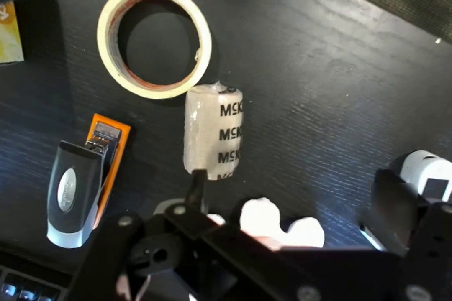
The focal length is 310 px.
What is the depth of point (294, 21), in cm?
27.8
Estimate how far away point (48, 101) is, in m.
0.29
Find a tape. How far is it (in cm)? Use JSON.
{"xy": [152, 91], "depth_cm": 27.0}
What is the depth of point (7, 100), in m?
0.29
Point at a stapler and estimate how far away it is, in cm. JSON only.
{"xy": [87, 164], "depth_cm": 22.8}
